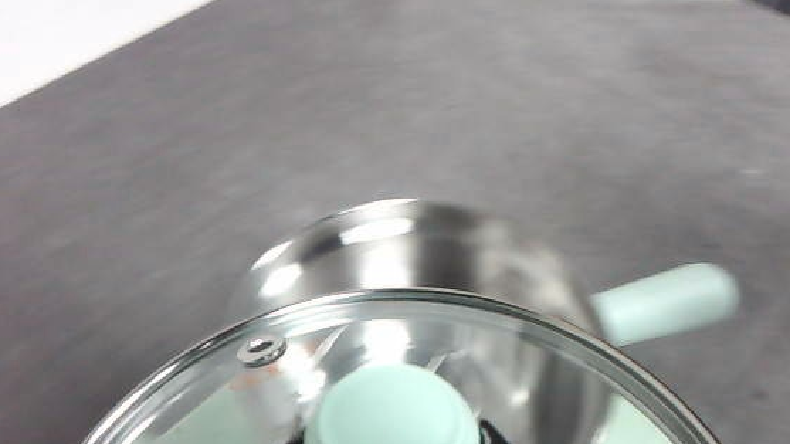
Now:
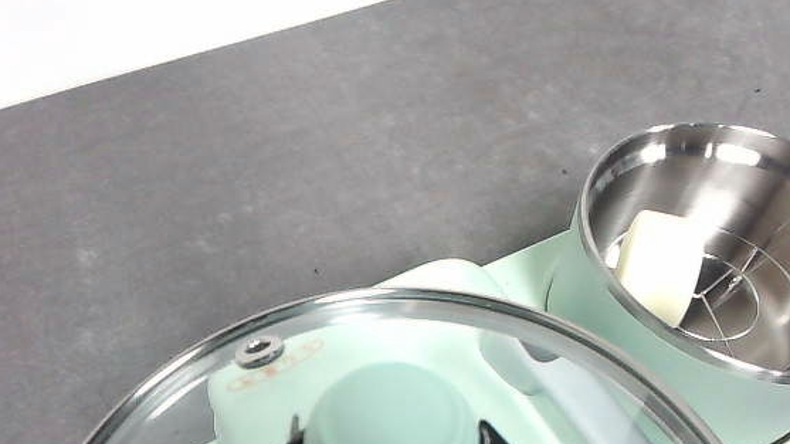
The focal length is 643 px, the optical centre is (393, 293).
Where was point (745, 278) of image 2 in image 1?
[453, 353]
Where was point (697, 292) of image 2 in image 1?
hidden
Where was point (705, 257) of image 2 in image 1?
[407, 343]
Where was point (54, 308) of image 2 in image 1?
out of view
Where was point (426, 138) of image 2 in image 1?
[108, 249]
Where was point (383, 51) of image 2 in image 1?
[41, 153]
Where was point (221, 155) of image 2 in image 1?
out of view
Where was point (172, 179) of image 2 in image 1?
out of view
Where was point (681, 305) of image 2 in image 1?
hidden
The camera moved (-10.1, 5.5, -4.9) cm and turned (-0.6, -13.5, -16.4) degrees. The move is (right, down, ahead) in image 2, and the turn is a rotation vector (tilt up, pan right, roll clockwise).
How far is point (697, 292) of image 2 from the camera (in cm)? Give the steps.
Same point in image 1: hidden, so can't triangulate
Depth by eye ≈ 36.9 cm
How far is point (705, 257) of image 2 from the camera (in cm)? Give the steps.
Same point in image 1: (407, 343)
Lens distortion: small
Corrected for the turn = (407, 343) rotated by (0.6, 13.5, 16.4) degrees = (546, 362)
Parallax in x = 546 - 705 = -159 px
Pixels from centre = 546 - 393 = 153 px
Depth = (focal length * move right - pixels from centre * move ahead) / parallax = (643 * (-10.1) - 153 * (-4.9)) / (-159) = (-6494.3 - (-749.7)) / (-159) = -5744.6 / (-159) = 36.1 cm
